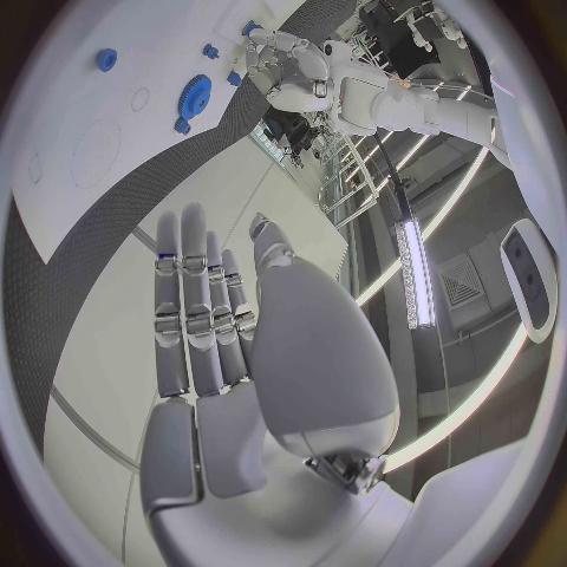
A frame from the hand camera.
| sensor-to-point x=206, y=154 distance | 0.369 m |
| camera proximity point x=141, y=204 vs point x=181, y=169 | Point x=141, y=204 |
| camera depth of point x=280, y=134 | 1.504 m |
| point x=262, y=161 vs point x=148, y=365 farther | Point x=262, y=161 |
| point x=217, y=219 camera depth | 1.116 m |
